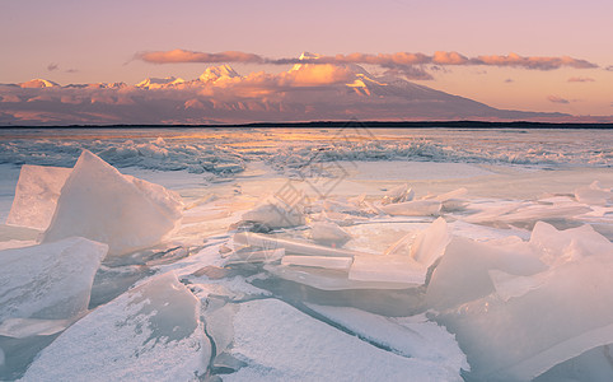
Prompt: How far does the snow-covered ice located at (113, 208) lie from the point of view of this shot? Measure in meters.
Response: 2.61 m

